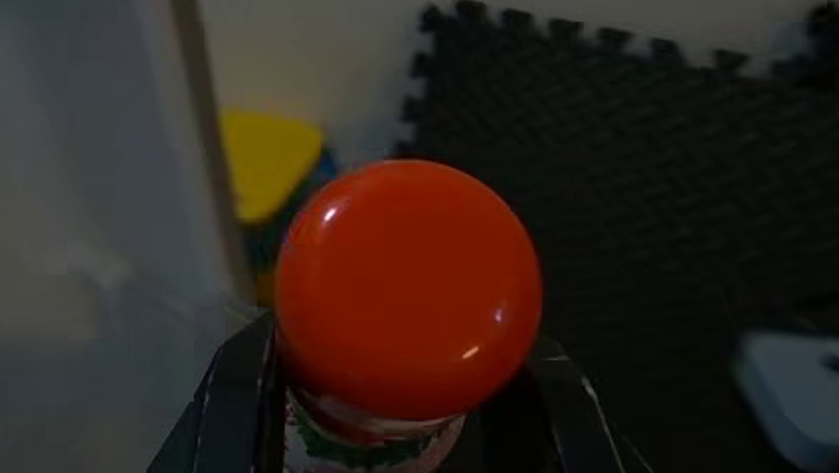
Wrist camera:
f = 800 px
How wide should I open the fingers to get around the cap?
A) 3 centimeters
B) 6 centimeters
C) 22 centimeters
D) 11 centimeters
A)

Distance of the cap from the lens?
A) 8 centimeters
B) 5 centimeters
A)

